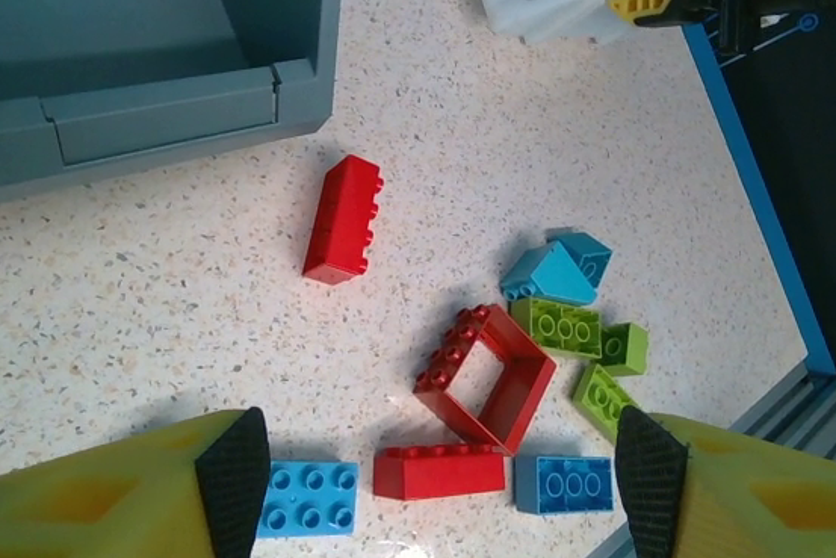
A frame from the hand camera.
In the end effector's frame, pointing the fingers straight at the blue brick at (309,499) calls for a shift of 61 mm left and 161 mm down.
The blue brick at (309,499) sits 206 mm from the gripper's fingertips.
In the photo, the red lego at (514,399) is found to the right of the gripper.
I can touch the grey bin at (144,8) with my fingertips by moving 156 mm left, 36 mm up and 249 mm forward.
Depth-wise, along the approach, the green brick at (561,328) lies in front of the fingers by 251 mm.
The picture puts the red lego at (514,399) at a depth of 344 mm.
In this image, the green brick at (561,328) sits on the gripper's right.
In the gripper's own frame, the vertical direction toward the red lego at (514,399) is down.
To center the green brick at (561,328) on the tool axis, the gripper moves 78 mm right and 166 mm down.
